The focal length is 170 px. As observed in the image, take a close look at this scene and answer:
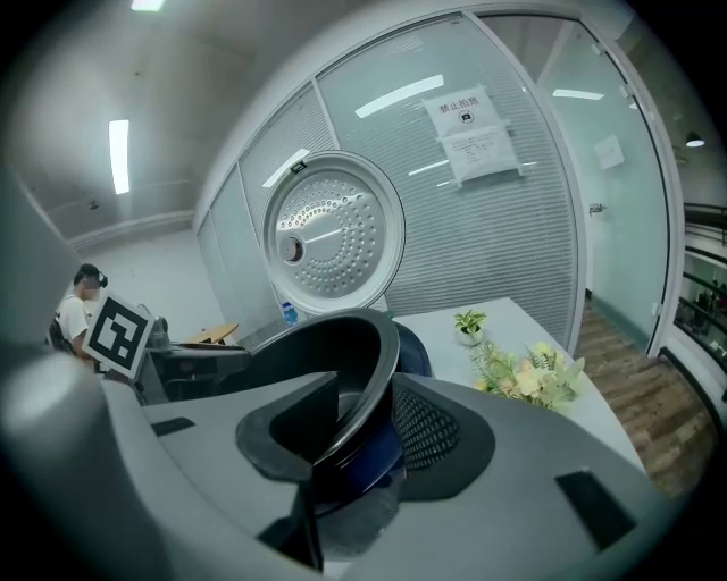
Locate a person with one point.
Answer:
[78,305]

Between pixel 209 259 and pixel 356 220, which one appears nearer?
pixel 356 220

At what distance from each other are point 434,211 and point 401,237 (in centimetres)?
69.3

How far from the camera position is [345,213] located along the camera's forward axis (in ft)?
0.80

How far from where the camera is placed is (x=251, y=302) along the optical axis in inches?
74.08

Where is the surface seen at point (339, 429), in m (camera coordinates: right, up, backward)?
(-0.013, -0.086, -0.088)

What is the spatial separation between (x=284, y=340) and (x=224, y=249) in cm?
242.4

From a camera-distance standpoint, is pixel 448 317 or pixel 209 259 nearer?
pixel 448 317

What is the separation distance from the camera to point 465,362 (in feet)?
1.14

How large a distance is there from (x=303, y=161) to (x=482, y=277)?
0.88 meters

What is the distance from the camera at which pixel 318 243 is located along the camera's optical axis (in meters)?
0.27

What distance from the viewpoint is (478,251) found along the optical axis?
2.361ft

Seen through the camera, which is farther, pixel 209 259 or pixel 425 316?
pixel 209 259

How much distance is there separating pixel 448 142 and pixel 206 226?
10.165 feet

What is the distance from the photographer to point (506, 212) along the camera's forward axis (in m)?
0.60

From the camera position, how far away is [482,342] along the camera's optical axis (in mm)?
384

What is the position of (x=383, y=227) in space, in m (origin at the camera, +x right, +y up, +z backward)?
(0.031, 0.086, -0.230)

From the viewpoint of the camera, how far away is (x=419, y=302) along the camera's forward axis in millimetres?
947
